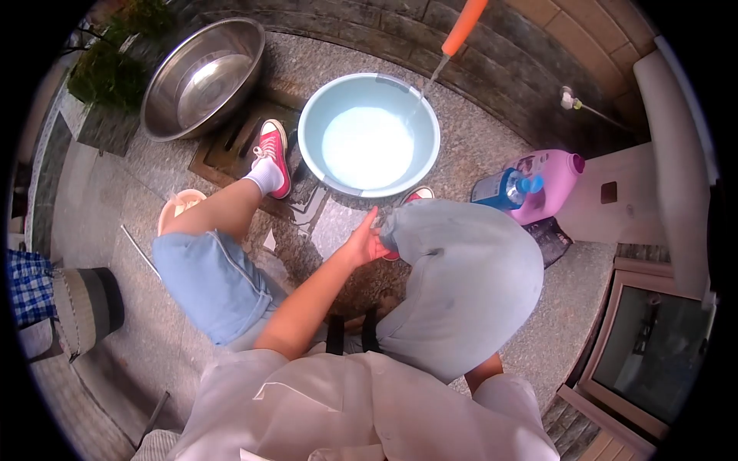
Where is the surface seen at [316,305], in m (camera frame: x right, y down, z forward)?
(-0.077, 0.106, 0.357)

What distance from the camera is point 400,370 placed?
273 millimetres

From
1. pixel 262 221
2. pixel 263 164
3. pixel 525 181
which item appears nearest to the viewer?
pixel 525 181

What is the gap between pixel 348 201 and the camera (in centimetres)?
70.1

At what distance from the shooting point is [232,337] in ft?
1.039

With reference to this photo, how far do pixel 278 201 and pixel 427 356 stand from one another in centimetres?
60.1

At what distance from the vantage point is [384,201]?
27.80 inches

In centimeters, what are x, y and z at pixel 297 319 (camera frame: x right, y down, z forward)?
(-10.1, 12.1, 32.7)

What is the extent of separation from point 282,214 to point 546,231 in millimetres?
856

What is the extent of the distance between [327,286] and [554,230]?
2.369 ft

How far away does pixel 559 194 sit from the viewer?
0.468 meters

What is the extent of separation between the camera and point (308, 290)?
36.4cm

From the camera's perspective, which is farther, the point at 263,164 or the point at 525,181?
the point at 263,164

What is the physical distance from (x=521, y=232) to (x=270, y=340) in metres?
0.369

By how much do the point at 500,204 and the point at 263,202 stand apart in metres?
0.699

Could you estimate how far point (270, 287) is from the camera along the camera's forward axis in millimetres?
414

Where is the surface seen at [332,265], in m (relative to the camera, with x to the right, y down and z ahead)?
(-0.059, 0.048, 0.422)

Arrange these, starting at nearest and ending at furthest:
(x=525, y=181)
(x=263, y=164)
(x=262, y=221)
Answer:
(x=525, y=181)
(x=263, y=164)
(x=262, y=221)

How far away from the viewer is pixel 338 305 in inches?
28.14

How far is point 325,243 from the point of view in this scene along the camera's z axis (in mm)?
696

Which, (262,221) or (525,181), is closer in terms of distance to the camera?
(525,181)

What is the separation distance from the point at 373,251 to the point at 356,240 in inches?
2.29
